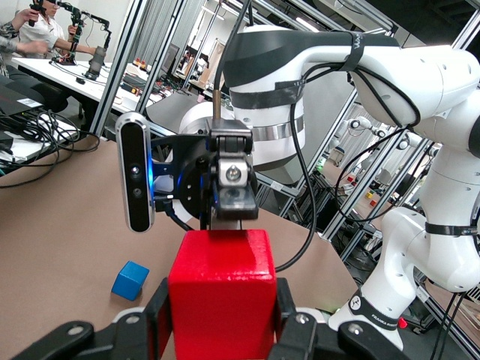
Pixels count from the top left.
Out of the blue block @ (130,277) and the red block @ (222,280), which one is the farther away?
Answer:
the blue block
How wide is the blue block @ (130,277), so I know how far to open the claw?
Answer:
52mm
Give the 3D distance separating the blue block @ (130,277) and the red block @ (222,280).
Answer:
517mm
